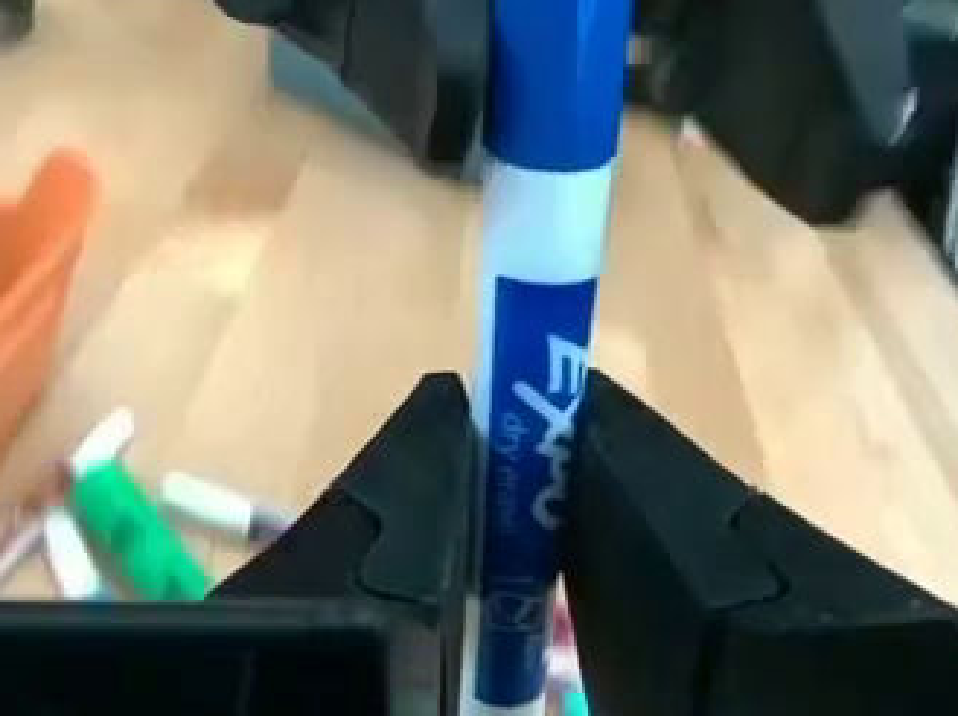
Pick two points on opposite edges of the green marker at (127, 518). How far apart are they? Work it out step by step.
True size ≈ 2.1 cm
Opposite edges: (88, 538), (154, 506)
Apparent size = √((154 - 88)² + (538 - 506)²) = 73 px
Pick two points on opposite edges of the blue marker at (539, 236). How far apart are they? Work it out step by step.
True size ≈ 1.0 cm
Opposite edges: (485, 232), (602, 242)
Apparent size = √((602 - 485)² + (242 - 232)²) = 117 px
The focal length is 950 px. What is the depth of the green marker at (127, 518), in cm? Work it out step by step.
Depth = focal length × true size / apparent size = 950 × 2.1 / 73 = 27.3 cm
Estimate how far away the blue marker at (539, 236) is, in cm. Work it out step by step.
Depth = focal length × true size / apparent size = 950 × 1.0 / 117 = 8.1 cm
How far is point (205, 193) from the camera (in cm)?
47.2
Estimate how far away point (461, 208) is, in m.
0.53
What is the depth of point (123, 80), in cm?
55.1
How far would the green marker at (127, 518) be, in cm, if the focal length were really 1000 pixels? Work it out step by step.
Depth = focal length × true size / apparent size = 1000 × 2.1 / 73 = 28.8 cm
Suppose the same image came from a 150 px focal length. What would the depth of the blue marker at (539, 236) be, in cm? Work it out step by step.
Depth = focal length × true size / apparent size = 150 × 1.0 / 117 = 1.3 cm
